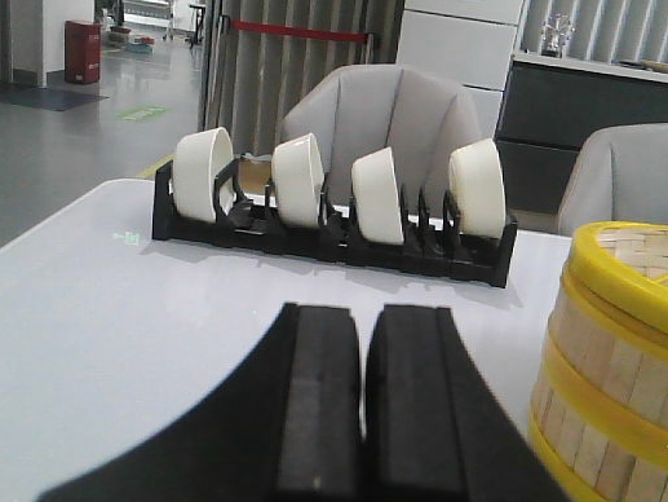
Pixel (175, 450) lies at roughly 3 inches from the camera.
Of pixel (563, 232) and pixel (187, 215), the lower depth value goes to pixel (187, 215).
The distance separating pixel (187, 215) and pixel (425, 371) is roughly 25 inches.
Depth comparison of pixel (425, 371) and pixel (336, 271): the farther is pixel (336, 271).
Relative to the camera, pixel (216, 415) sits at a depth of 3 inches.
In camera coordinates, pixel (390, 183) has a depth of 27 inches.
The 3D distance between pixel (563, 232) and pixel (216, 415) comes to 38 inches.
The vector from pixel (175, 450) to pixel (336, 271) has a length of 24 inches.
